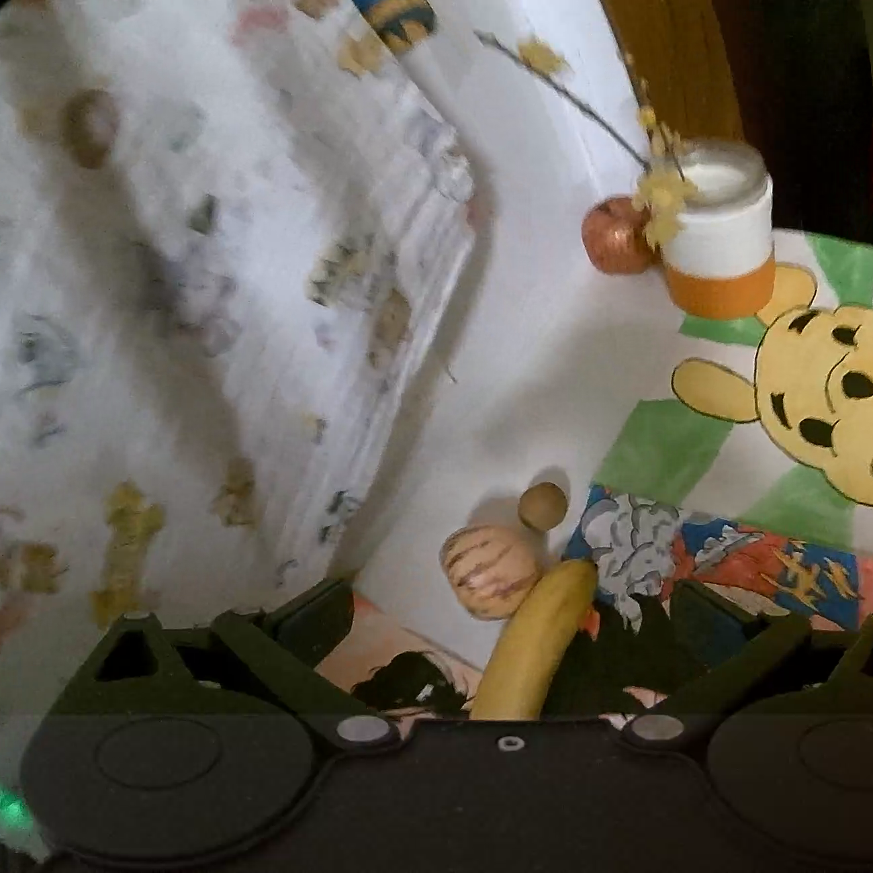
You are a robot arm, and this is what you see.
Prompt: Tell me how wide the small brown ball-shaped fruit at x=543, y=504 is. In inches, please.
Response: 1.2 in

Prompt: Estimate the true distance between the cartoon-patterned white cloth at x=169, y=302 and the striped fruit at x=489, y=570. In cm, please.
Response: 19.9 cm

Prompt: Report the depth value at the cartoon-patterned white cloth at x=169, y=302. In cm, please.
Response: 17.5 cm

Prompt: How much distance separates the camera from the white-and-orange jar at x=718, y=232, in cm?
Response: 25.5 cm

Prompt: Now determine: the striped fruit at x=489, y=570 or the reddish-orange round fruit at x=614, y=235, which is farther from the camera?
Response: the reddish-orange round fruit

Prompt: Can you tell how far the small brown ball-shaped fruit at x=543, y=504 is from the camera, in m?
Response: 0.282 m

